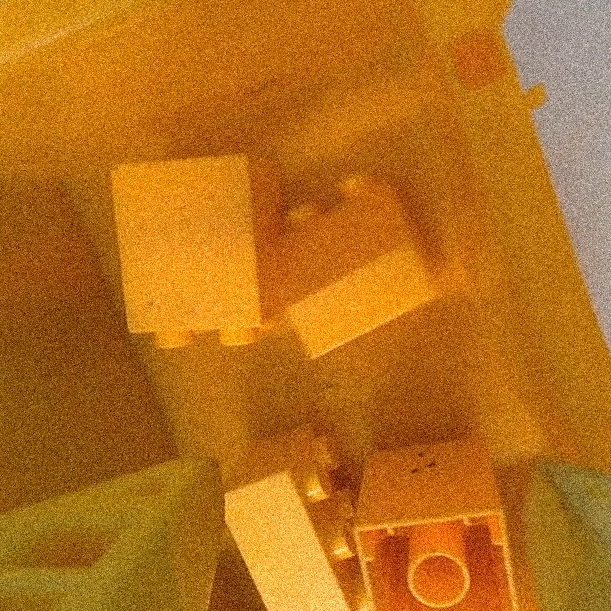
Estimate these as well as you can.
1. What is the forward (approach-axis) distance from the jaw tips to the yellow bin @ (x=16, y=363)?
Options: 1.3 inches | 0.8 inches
1.3 inches
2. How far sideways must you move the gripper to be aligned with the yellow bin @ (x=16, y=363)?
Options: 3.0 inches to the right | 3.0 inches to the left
3.0 inches to the left
